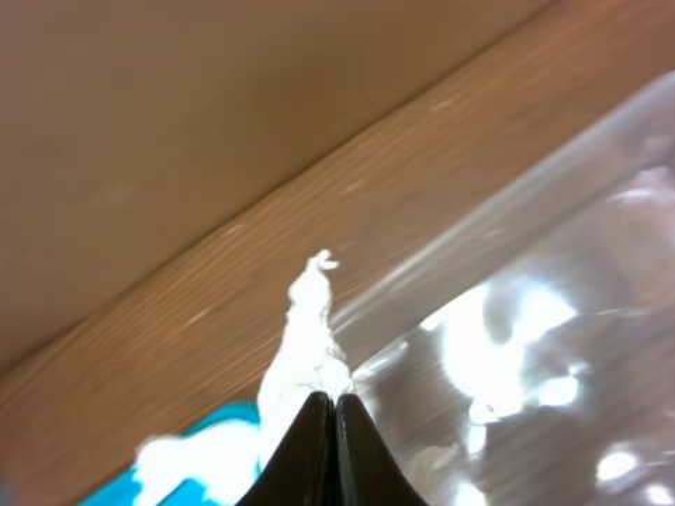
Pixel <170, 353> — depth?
Maybe 43.9 centimetres.
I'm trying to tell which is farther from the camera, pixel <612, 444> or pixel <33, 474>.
Pixel <33, 474>, it's more distant.
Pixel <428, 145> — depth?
Its depth is about 41.3 centimetres.
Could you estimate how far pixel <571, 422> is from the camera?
30.9 centimetres.
